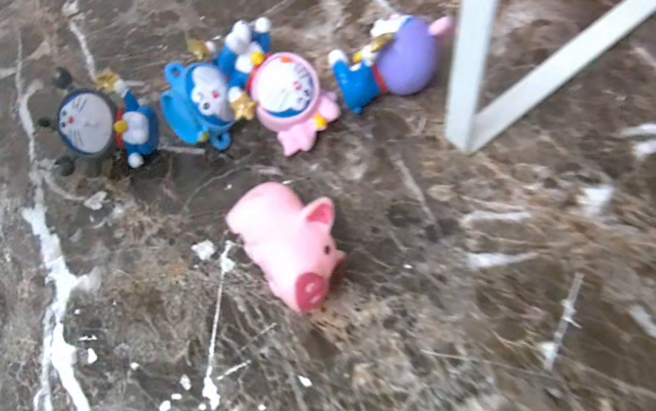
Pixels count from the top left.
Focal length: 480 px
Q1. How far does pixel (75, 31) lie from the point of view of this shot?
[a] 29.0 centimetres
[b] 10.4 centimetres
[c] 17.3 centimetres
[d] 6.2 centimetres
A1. [a] 29.0 centimetres

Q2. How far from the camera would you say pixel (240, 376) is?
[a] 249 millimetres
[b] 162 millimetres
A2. [b] 162 millimetres

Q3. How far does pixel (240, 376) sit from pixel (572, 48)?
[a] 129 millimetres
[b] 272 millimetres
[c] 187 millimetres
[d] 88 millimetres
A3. [c] 187 millimetres

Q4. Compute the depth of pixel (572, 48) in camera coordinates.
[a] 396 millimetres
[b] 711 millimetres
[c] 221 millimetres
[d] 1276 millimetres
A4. [c] 221 millimetres

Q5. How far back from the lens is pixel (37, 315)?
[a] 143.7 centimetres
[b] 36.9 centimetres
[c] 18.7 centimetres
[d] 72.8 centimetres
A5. [c] 18.7 centimetres

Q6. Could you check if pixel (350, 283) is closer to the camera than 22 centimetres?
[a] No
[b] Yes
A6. [b] Yes

